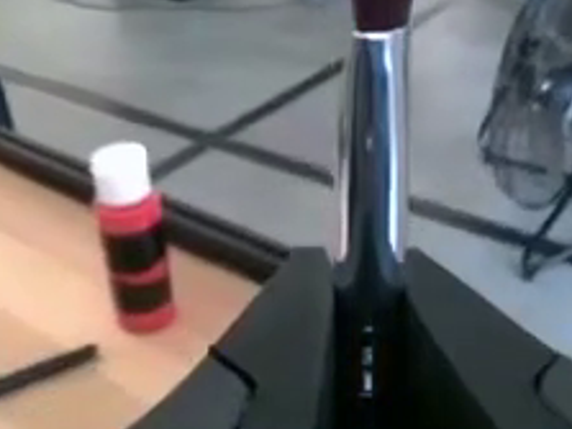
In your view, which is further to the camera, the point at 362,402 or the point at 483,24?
the point at 483,24

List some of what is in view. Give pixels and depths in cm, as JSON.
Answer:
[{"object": "brush", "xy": [373, 73], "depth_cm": 9.4}]

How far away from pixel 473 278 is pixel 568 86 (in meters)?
0.467

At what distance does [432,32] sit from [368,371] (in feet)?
10.290

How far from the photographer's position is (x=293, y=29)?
320.1 cm

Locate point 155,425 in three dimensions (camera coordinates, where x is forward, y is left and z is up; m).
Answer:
(0.064, 0.010, -0.016)

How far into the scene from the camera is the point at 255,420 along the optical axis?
2.56 inches

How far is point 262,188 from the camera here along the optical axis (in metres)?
2.214

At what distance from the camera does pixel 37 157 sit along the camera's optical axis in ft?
1.968

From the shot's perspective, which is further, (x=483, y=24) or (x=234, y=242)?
(x=483, y=24)

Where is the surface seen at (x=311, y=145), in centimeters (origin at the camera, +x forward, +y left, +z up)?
(240.7, -7.4, 20.4)

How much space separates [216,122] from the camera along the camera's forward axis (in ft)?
8.408

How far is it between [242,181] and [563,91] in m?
0.875

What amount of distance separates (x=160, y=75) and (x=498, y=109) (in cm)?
131.4

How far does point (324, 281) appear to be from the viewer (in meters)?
0.094

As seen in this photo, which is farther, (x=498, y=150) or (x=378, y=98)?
(x=498, y=150)

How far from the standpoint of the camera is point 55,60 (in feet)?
10.152

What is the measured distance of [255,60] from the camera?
2.971 meters
